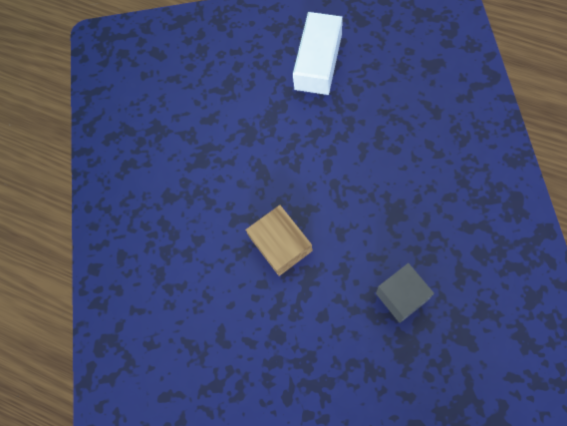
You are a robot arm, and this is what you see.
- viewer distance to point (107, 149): 39.1cm.
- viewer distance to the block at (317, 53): 37.7cm.
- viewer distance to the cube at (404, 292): 31.8cm.
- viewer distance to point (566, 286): 33.3cm.
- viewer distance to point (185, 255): 36.0cm.
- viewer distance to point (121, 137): 39.3cm.
